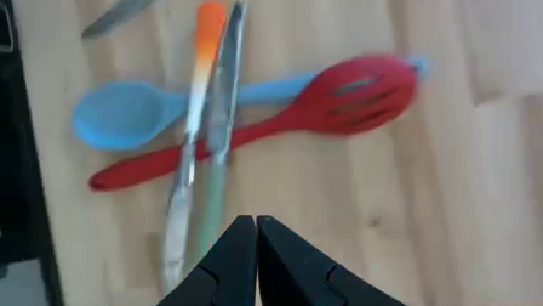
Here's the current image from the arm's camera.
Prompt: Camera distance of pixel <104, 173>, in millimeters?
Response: Roughly 321mm

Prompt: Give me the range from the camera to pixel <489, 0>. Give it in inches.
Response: Roughly 11.3in

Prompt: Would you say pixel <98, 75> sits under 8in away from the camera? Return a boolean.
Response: False

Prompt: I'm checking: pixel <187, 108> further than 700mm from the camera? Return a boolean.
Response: False

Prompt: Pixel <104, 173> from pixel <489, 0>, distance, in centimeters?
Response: Roughly 31.3cm

